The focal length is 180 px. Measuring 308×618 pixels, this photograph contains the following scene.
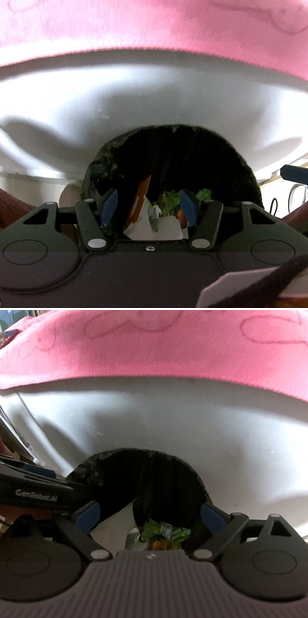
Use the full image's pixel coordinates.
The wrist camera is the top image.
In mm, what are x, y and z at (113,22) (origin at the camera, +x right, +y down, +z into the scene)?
(-28, -91, 95)

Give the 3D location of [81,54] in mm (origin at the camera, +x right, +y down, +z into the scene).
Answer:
(-83, -113, 167)

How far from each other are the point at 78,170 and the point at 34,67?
378 mm

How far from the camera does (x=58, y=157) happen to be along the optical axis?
1.379ft

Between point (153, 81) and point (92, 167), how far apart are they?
0.16m

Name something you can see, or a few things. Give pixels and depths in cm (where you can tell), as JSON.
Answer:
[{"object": "white panel", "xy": [127, 95], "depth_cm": 23.6}, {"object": "pink cloth", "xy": [151, 36], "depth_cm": 10.7}, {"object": "black liner", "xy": [175, 151], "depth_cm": 34.6}, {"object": "crumpled green wrapper", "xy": [168, 201]}, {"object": "white paper", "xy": [165, 227]}, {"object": "orange card", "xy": [141, 201]}]

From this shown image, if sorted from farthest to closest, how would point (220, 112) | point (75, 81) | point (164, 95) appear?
point (220, 112) > point (164, 95) > point (75, 81)

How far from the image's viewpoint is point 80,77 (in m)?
0.20

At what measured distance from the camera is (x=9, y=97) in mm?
206

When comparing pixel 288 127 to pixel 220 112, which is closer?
pixel 220 112

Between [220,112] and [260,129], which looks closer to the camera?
[220,112]

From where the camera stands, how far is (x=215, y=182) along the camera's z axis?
0.36 m

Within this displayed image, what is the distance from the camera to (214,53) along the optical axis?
4.67 inches

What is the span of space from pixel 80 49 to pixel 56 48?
21 millimetres

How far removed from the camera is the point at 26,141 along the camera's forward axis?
0.34m

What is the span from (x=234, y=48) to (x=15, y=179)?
868 mm

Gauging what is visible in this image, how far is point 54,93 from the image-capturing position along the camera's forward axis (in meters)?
0.22

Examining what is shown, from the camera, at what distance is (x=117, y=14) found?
90 millimetres
